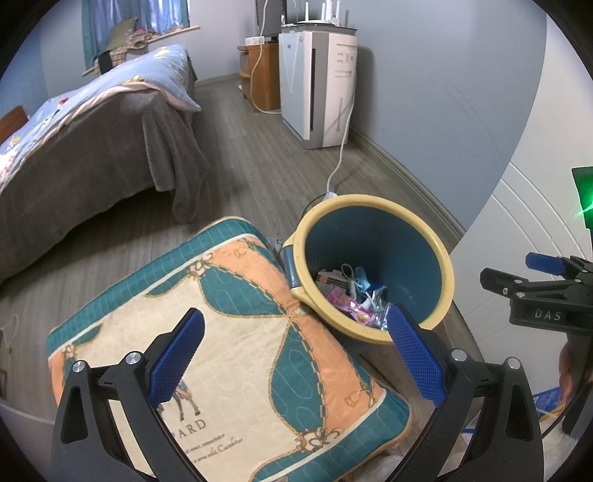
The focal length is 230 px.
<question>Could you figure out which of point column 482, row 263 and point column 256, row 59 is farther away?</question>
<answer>Point column 256, row 59</answer>
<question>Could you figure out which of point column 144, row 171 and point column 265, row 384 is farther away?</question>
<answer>Point column 144, row 171</answer>
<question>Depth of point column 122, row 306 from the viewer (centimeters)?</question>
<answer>28.3 centimetres</answer>
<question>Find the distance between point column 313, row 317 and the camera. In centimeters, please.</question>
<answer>29.1 centimetres</answer>
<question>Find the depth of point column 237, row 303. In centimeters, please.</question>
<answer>29.9 centimetres</answer>
